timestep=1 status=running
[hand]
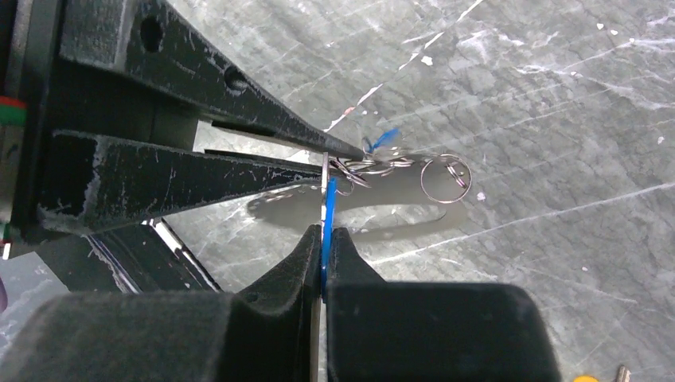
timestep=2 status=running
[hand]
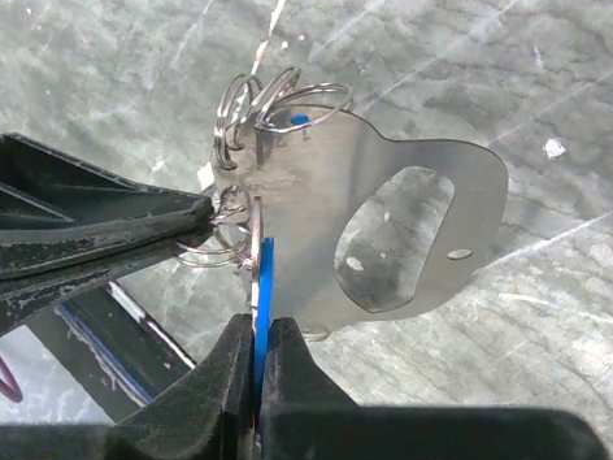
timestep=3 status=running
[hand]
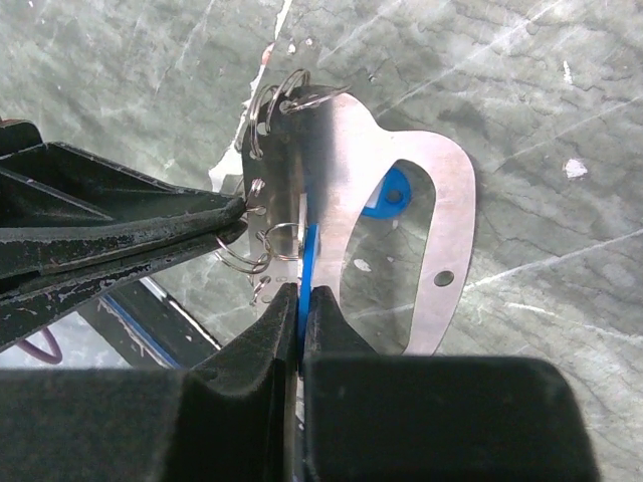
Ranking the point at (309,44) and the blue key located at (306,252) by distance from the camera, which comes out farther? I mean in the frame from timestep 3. The point at (309,44).
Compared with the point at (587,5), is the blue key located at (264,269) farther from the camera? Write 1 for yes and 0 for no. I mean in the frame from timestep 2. 0
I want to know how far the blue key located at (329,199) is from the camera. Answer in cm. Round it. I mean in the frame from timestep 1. 14 cm.
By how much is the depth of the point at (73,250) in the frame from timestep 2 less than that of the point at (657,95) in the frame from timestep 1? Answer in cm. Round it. 10 cm.
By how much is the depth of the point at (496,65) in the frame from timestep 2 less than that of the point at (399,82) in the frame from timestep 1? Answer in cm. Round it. 7 cm.
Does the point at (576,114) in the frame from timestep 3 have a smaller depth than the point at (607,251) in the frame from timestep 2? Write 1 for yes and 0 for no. 1
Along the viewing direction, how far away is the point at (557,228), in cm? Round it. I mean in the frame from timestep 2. 20 cm.
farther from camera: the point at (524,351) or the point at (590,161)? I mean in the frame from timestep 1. The point at (590,161).
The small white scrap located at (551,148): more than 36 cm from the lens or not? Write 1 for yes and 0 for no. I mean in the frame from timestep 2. 0
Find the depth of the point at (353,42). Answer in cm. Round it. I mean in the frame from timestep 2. 22 cm.
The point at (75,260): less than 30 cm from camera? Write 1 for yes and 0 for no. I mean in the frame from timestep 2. 1
